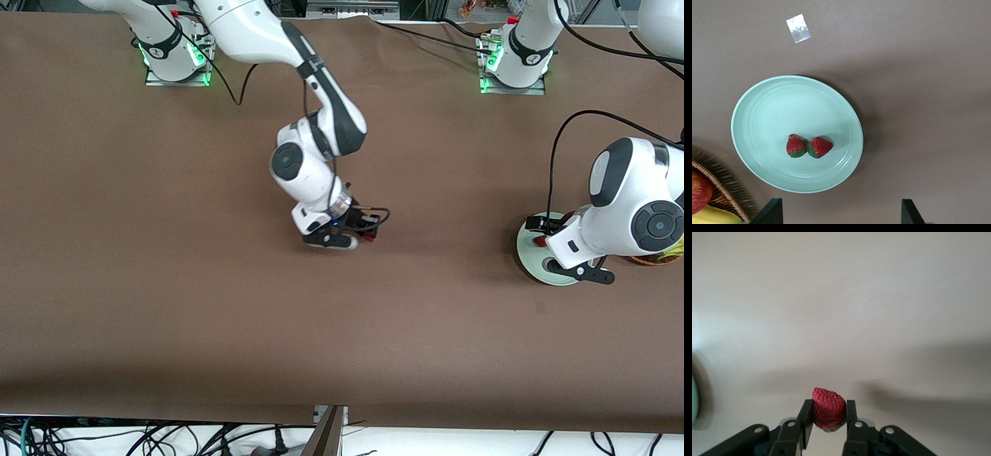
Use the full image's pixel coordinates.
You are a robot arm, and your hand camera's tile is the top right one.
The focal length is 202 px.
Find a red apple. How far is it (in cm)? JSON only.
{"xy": [695, 190], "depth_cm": 30.9}
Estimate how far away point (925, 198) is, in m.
0.378
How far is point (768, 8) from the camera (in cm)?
25.8
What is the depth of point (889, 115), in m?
0.313
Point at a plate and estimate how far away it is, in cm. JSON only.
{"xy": [770, 111], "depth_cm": 30.9}
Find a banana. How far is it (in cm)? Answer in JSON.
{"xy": [710, 220], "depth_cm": 34.4}
